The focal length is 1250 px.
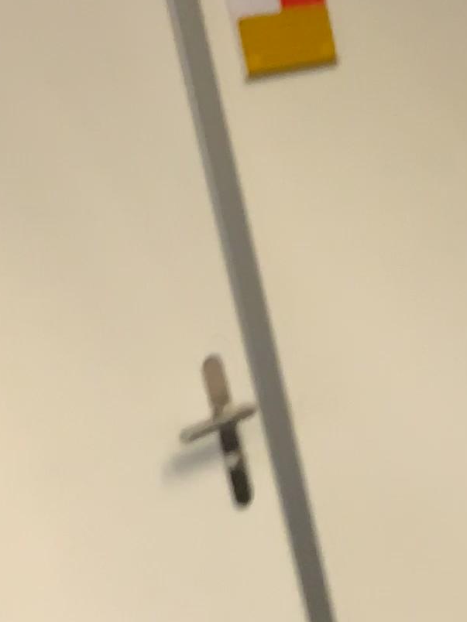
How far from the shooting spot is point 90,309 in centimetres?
168

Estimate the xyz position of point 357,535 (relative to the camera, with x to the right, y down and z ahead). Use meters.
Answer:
(0.20, 0.36, 2.01)

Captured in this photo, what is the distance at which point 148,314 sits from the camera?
1.75 m

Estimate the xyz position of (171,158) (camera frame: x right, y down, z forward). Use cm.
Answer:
(-8, -21, 178)

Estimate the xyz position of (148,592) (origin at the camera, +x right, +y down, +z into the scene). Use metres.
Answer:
(-0.12, 0.39, 1.72)

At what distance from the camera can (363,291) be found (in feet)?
6.71

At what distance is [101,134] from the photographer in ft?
5.60

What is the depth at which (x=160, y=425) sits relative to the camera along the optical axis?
175cm

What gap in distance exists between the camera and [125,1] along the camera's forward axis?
1742mm

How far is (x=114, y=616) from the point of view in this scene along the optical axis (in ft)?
5.50

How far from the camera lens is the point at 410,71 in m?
2.16

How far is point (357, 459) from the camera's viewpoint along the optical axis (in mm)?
2019
